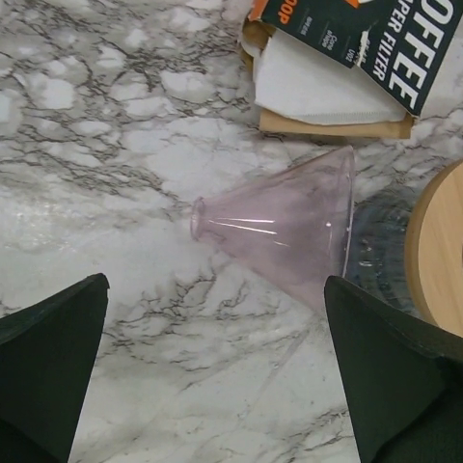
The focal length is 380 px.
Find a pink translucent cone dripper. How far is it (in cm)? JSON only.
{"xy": [284, 224], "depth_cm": 29.7}
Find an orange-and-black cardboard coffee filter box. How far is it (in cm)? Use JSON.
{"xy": [395, 39], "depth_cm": 25.9}
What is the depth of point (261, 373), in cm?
29.4
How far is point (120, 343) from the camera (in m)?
0.269
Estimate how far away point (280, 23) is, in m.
0.237
